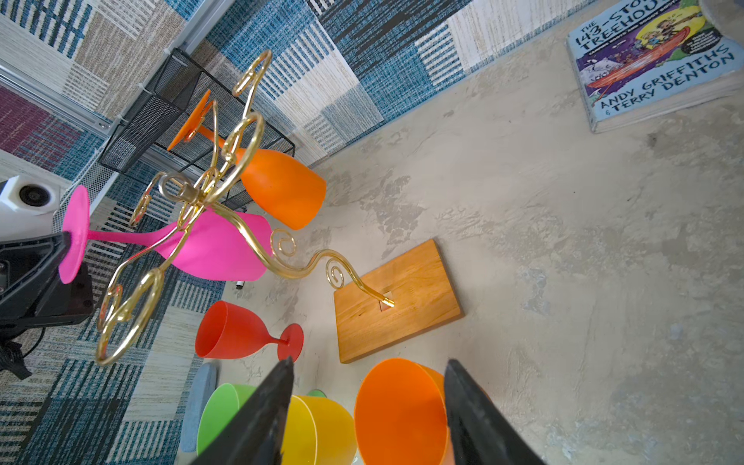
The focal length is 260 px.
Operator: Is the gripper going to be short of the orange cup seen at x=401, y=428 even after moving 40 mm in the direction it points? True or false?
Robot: True.
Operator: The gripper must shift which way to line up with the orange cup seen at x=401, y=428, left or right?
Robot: Right, no doubt.
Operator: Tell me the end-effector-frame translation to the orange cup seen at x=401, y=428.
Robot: Shift 34 mm to the right, 179 mm down and 78 mm forward.
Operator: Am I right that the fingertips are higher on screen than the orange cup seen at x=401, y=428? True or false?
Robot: True.
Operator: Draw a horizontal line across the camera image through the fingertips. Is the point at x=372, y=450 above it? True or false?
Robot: False.
